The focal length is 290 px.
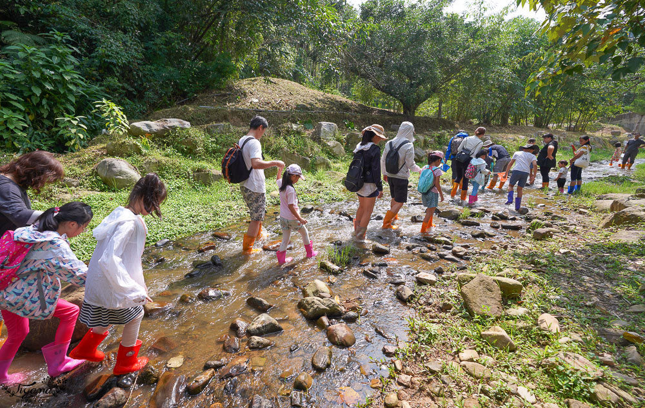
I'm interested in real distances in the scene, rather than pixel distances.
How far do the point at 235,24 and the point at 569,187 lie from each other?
13630 mm

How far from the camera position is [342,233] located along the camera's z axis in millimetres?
6094

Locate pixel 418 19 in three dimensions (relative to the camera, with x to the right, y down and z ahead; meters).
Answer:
(5.05, -9.77, 15.05)

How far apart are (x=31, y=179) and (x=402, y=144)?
5183 mm

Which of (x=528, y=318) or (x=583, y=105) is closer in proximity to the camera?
(x=528, y=318)

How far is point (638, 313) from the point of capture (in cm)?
303

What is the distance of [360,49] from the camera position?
16.0 meters

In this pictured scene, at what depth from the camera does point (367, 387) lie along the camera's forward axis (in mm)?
2465

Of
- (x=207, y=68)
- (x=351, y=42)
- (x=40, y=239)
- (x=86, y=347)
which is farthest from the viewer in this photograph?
(x=351, y=42)

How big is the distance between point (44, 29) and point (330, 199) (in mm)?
11002

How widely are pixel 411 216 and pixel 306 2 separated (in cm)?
903

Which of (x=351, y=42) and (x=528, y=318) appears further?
(x=351, y=42)

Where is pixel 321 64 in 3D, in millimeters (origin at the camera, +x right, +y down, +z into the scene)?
(-50, -7220, 14781)

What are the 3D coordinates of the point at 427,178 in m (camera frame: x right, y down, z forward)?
(2.13, -0.52, 5.77)

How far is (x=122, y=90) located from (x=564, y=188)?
15.9 m

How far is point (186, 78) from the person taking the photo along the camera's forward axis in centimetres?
1218

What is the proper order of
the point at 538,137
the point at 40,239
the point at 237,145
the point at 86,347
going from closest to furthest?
the point at 40,239 → the point at 86,347 → the point at 237,145 → the point at 538,137

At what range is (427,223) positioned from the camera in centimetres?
600

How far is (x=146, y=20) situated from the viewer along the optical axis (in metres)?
10.8

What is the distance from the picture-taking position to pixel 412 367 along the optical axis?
2.62 m

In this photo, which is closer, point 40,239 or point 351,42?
point 40,239

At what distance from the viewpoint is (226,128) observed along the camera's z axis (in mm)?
10680

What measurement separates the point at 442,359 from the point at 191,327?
8.84 ft
